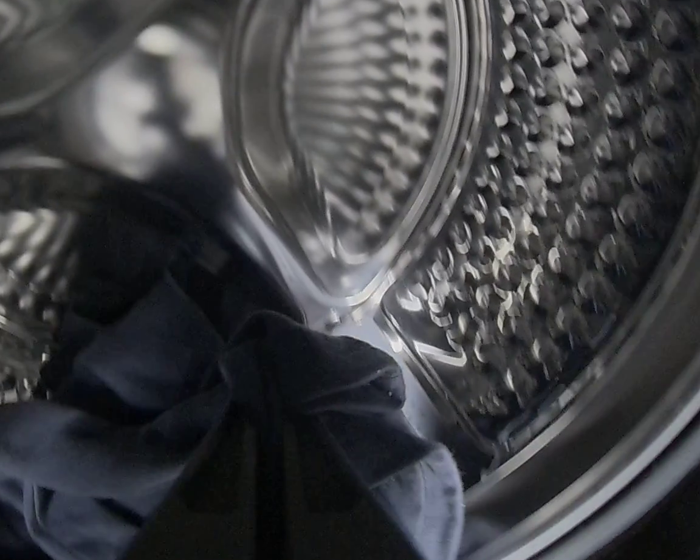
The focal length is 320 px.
* **point <482, 276> depth value:** 25.6 cm.
* **point <466, 143> camera range:** 25.9 cm.
* **nearer item, point <471, 288> vs point <296, 192>:** Point <296, 192>.
* **distance from camera to point <452, 289>:** 27.5 cm.
* **larger camera distance point <282, 264> or point <272, 155>:** Point <282, 264>.
* **distance between point <466, 143> and point <296, 192>:** 16.1 cm.
